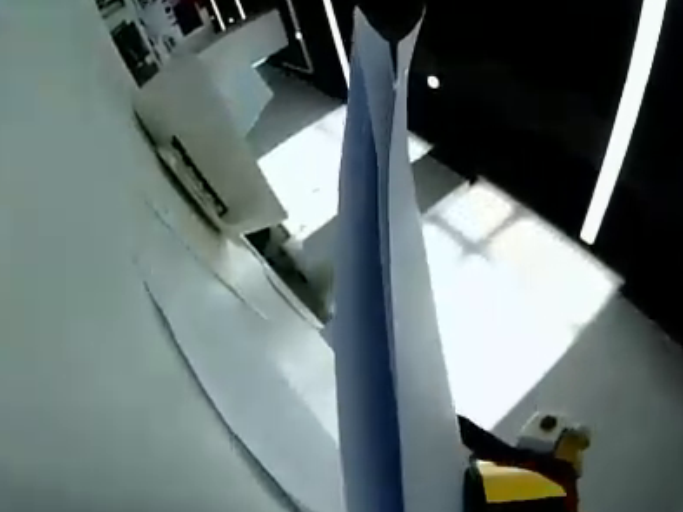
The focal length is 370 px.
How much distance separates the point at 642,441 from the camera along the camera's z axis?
157.5cm

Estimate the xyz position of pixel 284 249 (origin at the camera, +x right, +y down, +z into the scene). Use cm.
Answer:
(-45.0, -5.8, 283.3)

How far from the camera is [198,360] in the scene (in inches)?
9.86

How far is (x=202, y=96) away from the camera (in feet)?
1.89

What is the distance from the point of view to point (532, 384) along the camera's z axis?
7.014 ft

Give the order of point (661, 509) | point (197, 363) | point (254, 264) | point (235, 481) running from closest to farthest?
1. point (235, 481)
2. point (197, 363)
3. point (254, 264)
4. point (661, 509)

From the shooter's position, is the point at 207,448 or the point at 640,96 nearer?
the point at 207,448

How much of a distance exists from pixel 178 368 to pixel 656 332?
3046 mm

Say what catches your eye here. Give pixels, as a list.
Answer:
- table (46,396)

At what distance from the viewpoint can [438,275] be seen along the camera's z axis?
2877mm

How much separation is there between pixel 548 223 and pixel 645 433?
1.98m

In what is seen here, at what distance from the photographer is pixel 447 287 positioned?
2785 mm

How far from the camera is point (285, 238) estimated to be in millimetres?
2843

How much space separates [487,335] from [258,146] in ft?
12.67

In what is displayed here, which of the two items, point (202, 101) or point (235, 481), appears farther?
point (202, 101)

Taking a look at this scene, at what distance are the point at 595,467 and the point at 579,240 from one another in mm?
1915

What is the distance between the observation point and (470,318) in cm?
257.6

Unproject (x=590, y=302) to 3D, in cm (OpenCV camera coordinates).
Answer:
(187.6, 33.9, 231.4)
